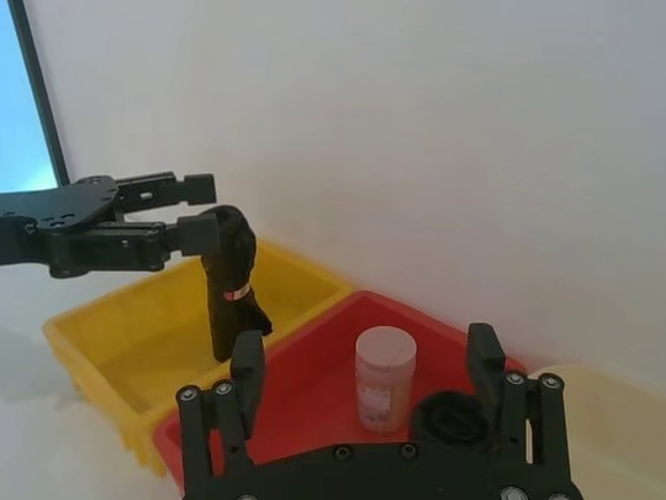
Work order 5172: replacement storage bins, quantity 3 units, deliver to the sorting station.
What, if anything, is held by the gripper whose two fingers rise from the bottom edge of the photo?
That gripper is not holding anything, as its fingers are open.

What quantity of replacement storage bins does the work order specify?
3 units

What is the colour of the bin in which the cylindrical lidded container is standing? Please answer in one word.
Red

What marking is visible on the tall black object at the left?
It bears a small red and whitish label or band.

Measure the straight-line distance from the red rectangular plastic bin at [321, 393] to the surface at [297, 25]. In cm, please. Round it. Format: JSON
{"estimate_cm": 34}

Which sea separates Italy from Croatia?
The Adriatic Sea

